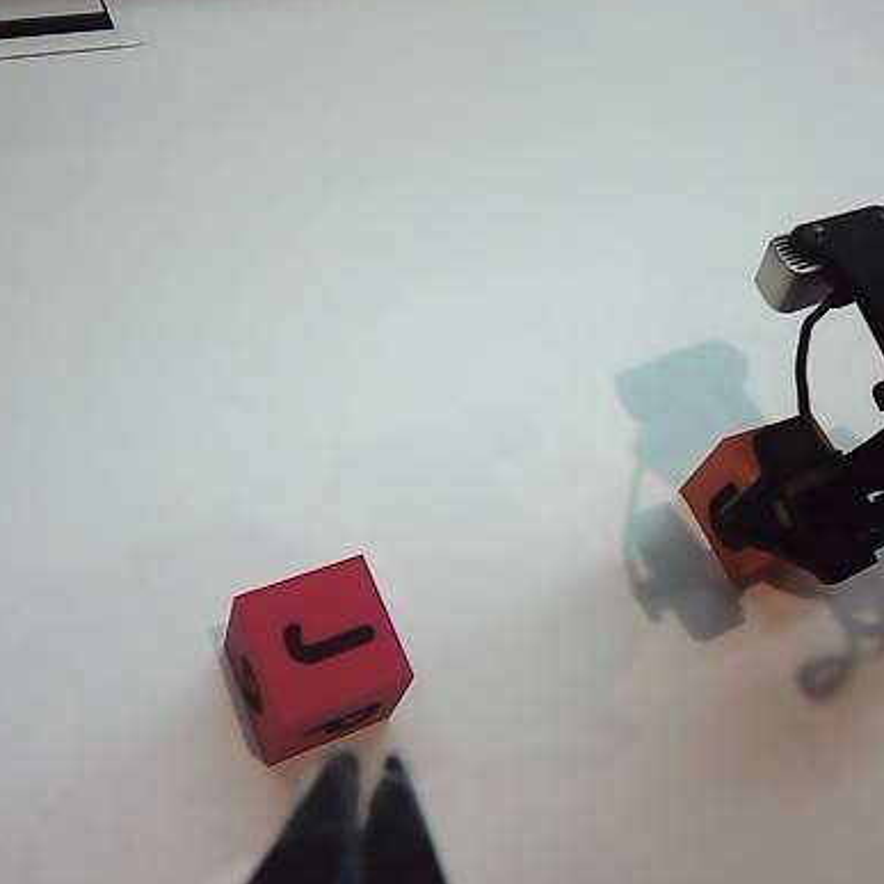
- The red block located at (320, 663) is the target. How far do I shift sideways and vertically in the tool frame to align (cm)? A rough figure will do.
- 5 cm to the left, 19 cm down
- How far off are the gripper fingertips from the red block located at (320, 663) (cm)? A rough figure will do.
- roughly 29 cm
